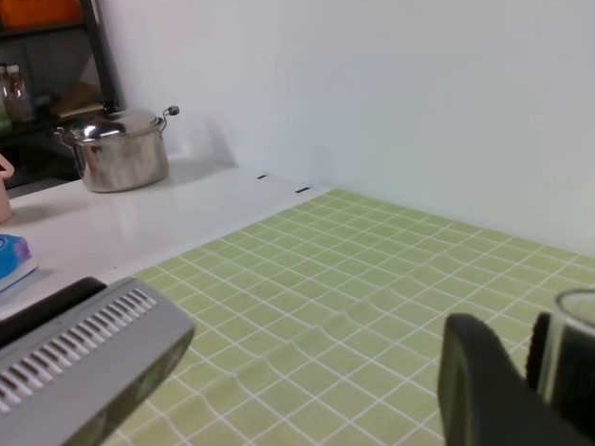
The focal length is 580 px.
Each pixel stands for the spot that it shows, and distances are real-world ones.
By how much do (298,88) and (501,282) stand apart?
0.57 meters

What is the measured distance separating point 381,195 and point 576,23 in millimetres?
431

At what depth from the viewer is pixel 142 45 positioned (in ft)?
5.03

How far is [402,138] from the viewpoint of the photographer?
952mm

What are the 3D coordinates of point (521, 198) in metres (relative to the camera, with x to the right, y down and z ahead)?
(0.314, -0.034, 0.820)

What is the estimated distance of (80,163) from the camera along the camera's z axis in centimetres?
125.4

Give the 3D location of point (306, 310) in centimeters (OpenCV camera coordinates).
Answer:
(1.0, 10.8, 70.6)

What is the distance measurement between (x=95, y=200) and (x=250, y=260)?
512mm

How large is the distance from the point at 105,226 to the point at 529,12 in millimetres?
770

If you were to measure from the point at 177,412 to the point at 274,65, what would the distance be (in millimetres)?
773

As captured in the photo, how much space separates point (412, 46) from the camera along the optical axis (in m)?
0.88

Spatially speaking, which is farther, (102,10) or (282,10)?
(102,10)

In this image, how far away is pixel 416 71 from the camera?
34.94 inches

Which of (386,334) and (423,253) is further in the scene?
(423,253)

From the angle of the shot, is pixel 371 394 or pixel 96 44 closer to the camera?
pixel 371 394

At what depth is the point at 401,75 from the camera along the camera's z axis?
911mm

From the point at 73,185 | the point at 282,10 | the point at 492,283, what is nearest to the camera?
the point at 492,283

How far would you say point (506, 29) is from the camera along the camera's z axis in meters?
0.76

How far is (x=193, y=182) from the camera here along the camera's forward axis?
1.27 m

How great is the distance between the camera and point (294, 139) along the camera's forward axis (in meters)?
1.18

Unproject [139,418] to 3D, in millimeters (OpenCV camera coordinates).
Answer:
(-151, 188, 552)

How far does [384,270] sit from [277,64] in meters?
0.54

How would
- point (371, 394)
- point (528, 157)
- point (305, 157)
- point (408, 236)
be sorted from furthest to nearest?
point (305, 157)
point (408, 236)
point (528, 157)
point (371, 394)
